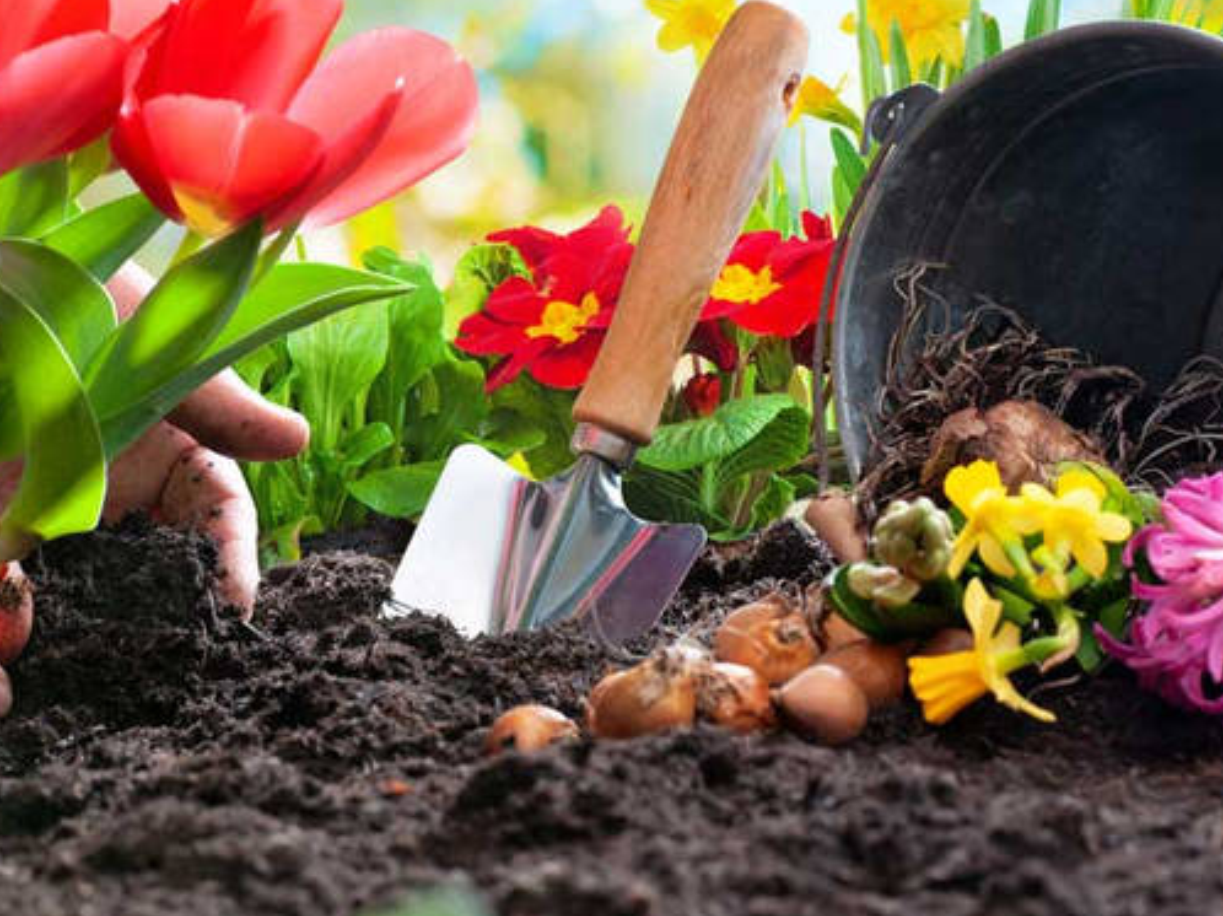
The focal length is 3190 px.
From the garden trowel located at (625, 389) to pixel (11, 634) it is 23.3 centimeters.
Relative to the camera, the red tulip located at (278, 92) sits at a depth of 84.1 centimeters.
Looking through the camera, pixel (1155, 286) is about 113.8 centimeters away.
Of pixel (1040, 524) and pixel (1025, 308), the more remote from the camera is pixel (1025, 308).
